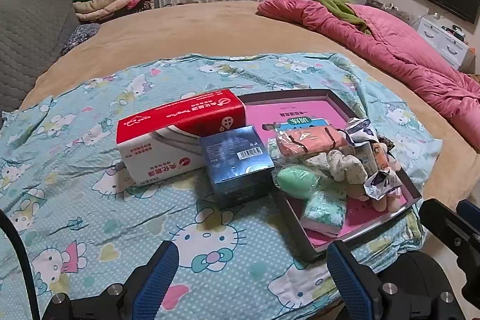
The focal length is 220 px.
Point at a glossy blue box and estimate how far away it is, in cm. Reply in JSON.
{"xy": [237, 163], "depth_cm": 25.3}
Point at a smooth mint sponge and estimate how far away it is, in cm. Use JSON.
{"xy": [296, 180], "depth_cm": 25.2}
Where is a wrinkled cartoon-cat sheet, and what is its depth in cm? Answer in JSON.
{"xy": [76, 184], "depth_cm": 28.1}
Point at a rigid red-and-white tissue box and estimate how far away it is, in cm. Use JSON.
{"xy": [181, 135], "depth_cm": 26.5}
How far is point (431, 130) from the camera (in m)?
0.458
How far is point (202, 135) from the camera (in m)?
0.279
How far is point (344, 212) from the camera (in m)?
0.255
